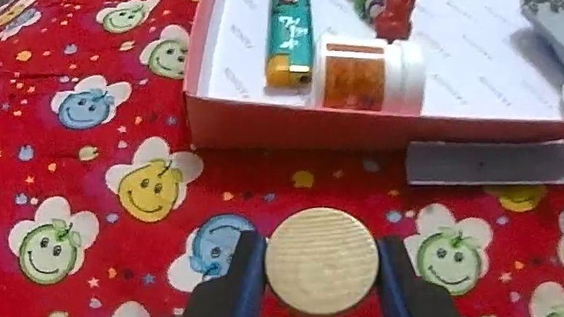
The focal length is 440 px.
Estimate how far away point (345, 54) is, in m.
0.168
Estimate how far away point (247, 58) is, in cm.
22.1
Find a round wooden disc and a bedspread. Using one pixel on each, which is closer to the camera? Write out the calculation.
Round wooden disc: pixel (320, 259), depth ≈ 11.4 cm
Bedspread: pixel (54, 107), depth ≈ 19.1 cm
Comparison: 11.4 < 19.1
Answer: round wooden disc
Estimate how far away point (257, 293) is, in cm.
10.1
